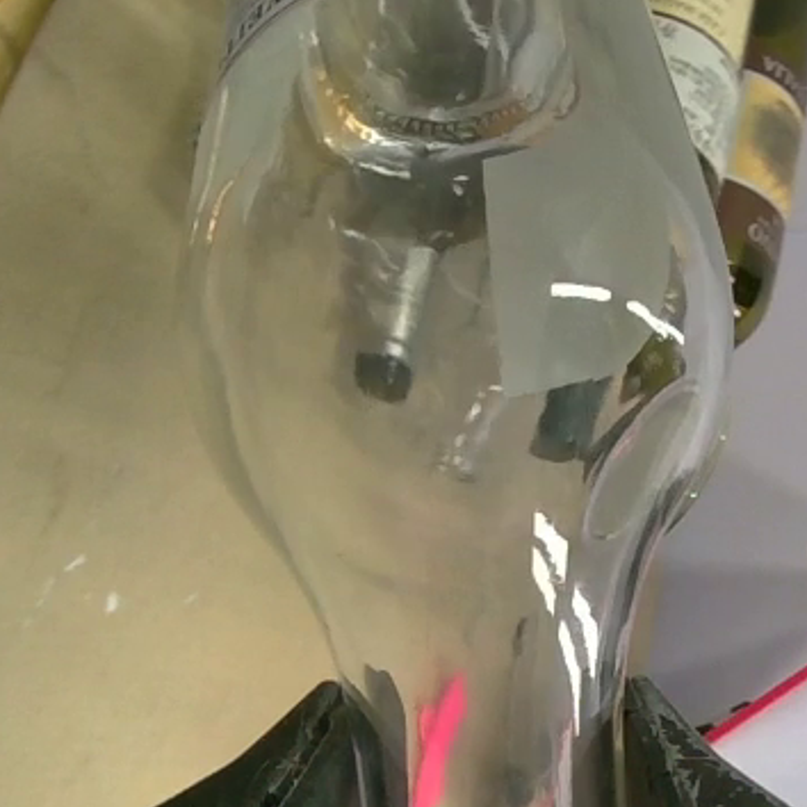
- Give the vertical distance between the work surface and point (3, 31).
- about 48 millimetres
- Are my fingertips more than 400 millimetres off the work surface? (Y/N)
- N
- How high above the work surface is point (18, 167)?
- about 0 millimetres
